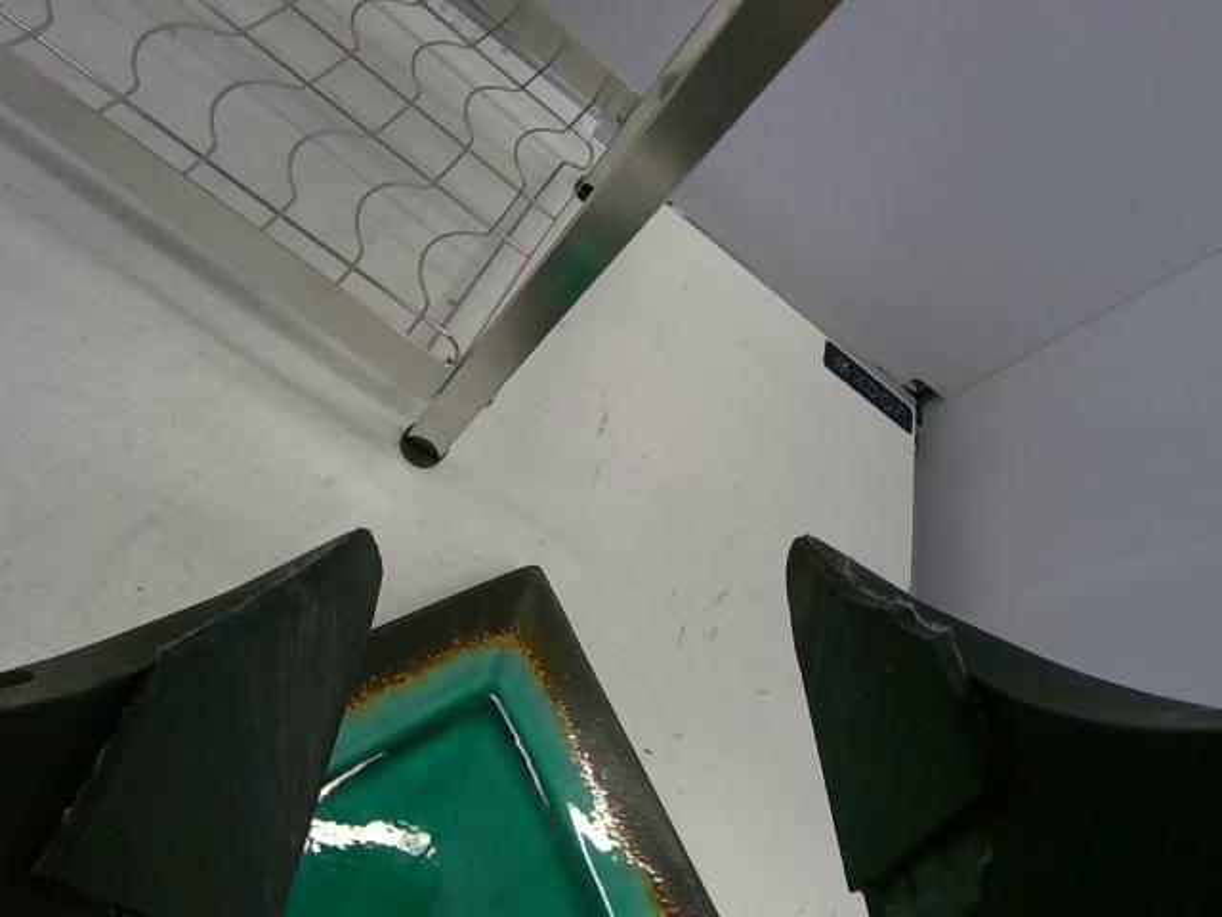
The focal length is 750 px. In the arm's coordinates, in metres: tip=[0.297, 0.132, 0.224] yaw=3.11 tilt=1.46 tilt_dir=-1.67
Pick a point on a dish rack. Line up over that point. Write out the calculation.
Dish rack: pixel (388, 163)
Where the gripper would land: (325, 741)
Error right in the image ≈ -0.032 m, ignoring height (the point only appears right of the landing spot because of the viewpoint)
Error up in the image ≈ 0.325 m
Image right, in the arm's axes = (cos(yaw), sin(yaw)) = (cos(3.11), sin(3.11)) = (-1.000, 0.032)
Image up, in the arm's axes = (-sin(yaw), cos(yaw)) = (-0.032, -1.000)
Move = error right × image right + error up × image up = -0.032 × (-1.000, 0.032) + 0.325 × (-0.032, -1.000) = (0.022, -0.326) m
Target = tip + move = (0.297, 0.132) + (0.022, -0.326) = (0.319, -0.194) m
Length of the move = √(0.022² + (-0.326)²) = 0.327 m
Lined up to begin with (within 0.02 m)? 0.327 ≥ 0.02, so no
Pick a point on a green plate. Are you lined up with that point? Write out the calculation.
Green plate: pixel (489, 791)
Where the gripper would land: (325, 741)
Error right in the image ≈ 0.069 m
Error up in the image ≈ -0.015 m
Image right, in the arm's axes = (cos(yaw), sin(yaw)) = (cos(3.11), sin(3.11)) = (-1.000, 0.032)
Image up, in the arm's axes = (-sin(yaw), cos(yaw)) = (-0.032, -1.000)
Move = error right × image right + error up × image up = 0.069 × (-1.000, 0.032) + (-0.015) × (-0.032, -1.000) = (-0.069, 0.017) m
Target = tip + move = (0.297, 0.132) + (-0.069, 0.017) = (0.228, 0.149) m
Length of the move = √((-0.069)² + 0.017²) = 0.071 m
Lined up (within 0.02 m)? 0.071 ≥ 0.02, so no
